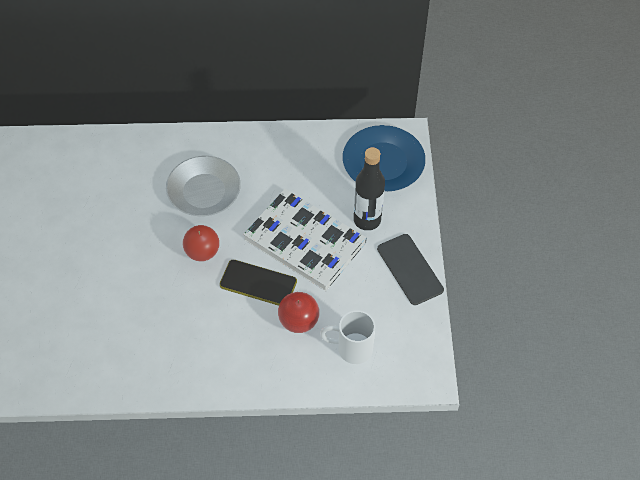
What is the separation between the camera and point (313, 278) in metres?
2.166

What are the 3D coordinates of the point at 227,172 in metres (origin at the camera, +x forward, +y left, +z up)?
(2.317, 0.203, 0.148)

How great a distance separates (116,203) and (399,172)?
621 mm

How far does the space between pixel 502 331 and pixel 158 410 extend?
132.4cm

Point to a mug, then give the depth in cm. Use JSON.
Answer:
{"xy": [353, 331], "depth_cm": 211.0}

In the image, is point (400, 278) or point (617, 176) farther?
point (617, 176)

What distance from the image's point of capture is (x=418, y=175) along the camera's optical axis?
2.315 metres

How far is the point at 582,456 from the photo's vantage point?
2.851 m

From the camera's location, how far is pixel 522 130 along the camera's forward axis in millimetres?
3453

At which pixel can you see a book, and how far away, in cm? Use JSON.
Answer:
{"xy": [305, 239], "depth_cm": 221.6}

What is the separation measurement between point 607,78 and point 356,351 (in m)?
1.938

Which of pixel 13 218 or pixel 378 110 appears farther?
pixel 378 110

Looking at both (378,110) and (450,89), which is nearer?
(378,110)

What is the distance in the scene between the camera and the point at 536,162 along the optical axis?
3.383 metres

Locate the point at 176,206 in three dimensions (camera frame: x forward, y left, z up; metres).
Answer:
(2.258, 0.306, 0.071)

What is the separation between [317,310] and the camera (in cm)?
208.7

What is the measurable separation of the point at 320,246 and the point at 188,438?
3.011 feet

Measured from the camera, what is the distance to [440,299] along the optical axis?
2166 millimetres

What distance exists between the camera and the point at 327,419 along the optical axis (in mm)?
2902
